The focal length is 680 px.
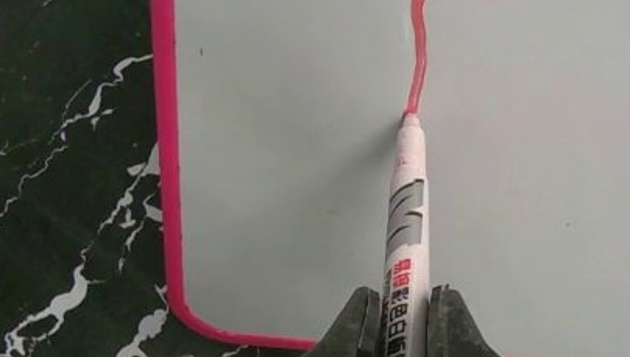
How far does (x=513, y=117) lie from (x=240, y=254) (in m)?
0.105

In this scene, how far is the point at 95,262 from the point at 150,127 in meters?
0.062

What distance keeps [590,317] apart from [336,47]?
14.9cm

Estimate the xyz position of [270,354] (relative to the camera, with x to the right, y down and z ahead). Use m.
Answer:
(-0.018, 0.076, 0.294)

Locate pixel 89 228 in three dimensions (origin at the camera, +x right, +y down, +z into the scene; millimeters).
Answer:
(-92, 22, 303)

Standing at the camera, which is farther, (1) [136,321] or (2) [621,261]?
(1) [136,321]

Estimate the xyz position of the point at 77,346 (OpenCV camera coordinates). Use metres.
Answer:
(-0.095, 0.070, 0.294)

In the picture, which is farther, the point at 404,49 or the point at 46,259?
the point at 46,259

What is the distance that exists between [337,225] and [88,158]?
13.1 cm

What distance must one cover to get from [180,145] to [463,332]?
0.124 m

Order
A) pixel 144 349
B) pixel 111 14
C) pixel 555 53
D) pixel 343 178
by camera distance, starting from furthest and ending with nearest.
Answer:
pixel 111 14 > pixel 144 349 > pixel 343 178 > pixel 555 53

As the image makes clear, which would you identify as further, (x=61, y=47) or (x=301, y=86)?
(x=61, y=47)

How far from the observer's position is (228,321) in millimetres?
264

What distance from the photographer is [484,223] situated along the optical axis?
8.77 inches

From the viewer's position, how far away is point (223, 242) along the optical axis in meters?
0.237

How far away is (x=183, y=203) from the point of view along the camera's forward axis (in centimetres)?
22.6

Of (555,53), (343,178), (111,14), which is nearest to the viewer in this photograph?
(555,53)

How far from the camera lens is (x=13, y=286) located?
298mm

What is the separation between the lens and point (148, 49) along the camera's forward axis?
31.6cm

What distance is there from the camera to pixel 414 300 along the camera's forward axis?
124 millimetres

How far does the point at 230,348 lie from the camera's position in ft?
0.971

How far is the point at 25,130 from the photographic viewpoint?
30.8cm

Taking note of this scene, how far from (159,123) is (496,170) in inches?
3.99
